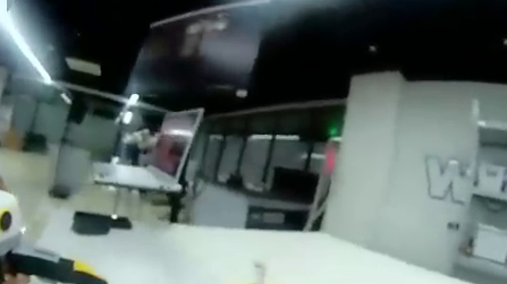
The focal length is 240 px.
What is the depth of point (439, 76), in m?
2.086
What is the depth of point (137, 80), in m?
0.821
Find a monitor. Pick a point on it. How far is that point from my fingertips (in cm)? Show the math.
Where the fingertips would meet: at (276, 274), depth ≈ 12.8 cm
Monitor: at (178, 129), depth ≈ 77.7 cm
Ahead = object depth − fingertip depth = 77.7 − 12.8 = 64.9 cm
Right of the fingertips ≈ -27.5 cm
Down from the fingertips ≈ -21.7 cm
Distance = √(ahead² + right² + down²) = √(64.9² + (-27.5)² + (-21.7)²) = 73.8 cm
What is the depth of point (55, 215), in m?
0.464
